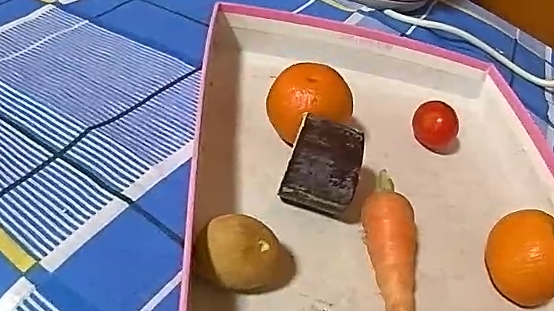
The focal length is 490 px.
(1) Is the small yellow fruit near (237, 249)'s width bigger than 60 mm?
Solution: No
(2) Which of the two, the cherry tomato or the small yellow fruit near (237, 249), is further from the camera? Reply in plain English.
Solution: Farther: the cherry tomato
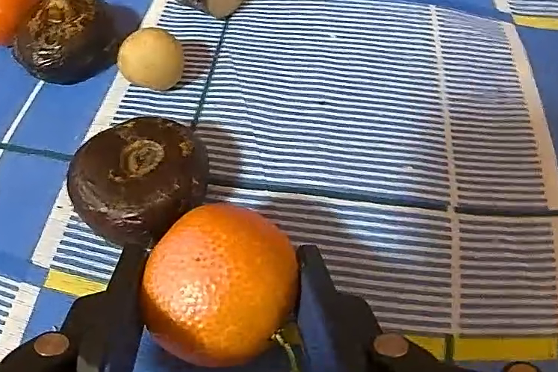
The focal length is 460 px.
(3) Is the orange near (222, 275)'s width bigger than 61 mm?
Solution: No
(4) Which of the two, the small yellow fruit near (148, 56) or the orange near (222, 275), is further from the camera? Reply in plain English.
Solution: Farther: the small yellow fruit
